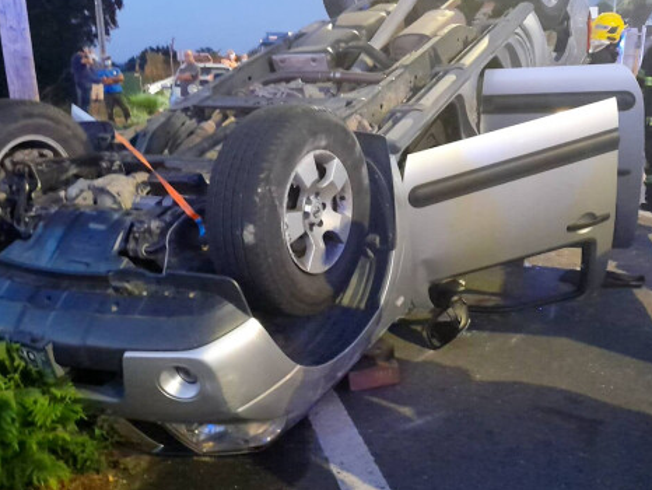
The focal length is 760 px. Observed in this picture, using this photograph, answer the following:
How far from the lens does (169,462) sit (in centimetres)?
315

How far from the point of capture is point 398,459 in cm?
307

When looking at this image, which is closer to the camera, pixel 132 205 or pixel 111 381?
pixel 111 381

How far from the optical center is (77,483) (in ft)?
9.31

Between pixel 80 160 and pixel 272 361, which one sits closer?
pixel 272 361

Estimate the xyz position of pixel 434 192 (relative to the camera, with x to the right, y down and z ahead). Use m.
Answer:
(0.49, -0.24, 3.41)

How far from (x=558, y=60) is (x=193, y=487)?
489cm

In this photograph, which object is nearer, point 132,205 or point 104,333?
point 104,333

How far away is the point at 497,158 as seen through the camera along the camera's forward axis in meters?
3.45

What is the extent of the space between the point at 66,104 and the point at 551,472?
54.5 feet

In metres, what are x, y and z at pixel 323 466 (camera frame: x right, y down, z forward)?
(-0.01, 0.88, 3.08)

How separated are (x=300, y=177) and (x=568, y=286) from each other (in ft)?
8.67

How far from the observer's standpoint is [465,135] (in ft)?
13.8

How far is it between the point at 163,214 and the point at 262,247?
0.64 meters

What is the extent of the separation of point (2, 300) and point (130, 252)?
0.50 metres

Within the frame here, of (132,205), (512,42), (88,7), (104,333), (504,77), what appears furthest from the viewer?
(88,7)

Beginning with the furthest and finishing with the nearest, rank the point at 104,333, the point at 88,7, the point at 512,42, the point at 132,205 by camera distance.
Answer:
the point at 88,7 → the point at 512,42 → the point at 132,205 → the point at 104,333

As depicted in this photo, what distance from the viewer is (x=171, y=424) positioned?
2791mm

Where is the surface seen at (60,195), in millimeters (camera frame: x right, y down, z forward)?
(-1205, -227, 3516)

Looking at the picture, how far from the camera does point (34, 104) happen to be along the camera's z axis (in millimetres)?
3735

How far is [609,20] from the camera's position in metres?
10.1

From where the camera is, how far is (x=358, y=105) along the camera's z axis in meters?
3.88

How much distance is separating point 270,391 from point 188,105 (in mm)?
2433
